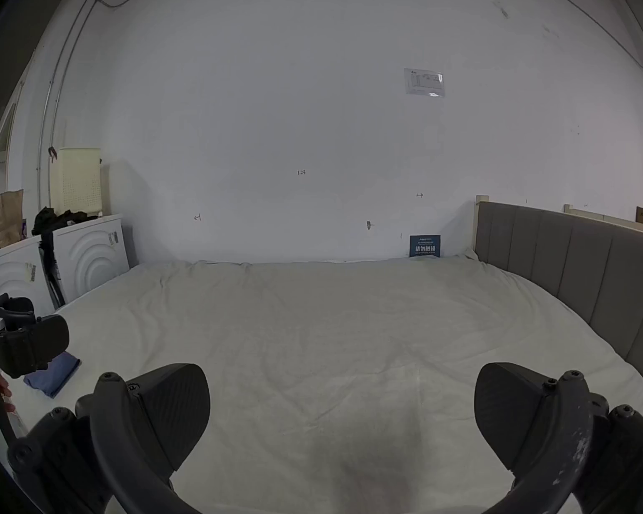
From the viewpoint of this photo, point (280, 257) is 1.28 metres away.
The real-world distance between point (248, 232) and point (278, 293) is approximately 0.56 metres.
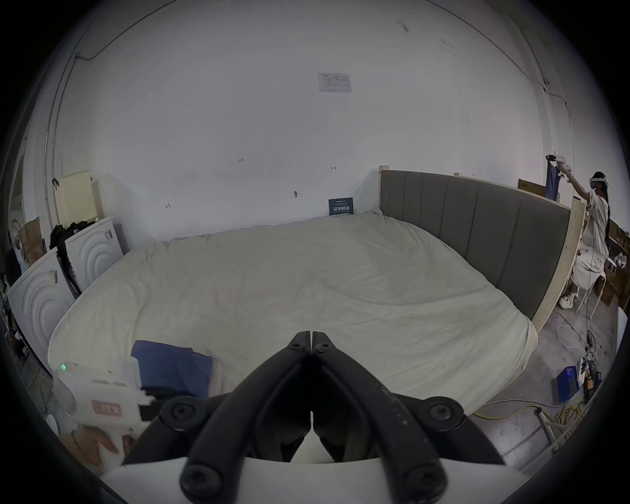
From the viewpoint of this photo, point (343, 315) is 0.42 metres away.
The real-world distance between point (282, 365) and point (373, 152) is approximately 1.38 metres.
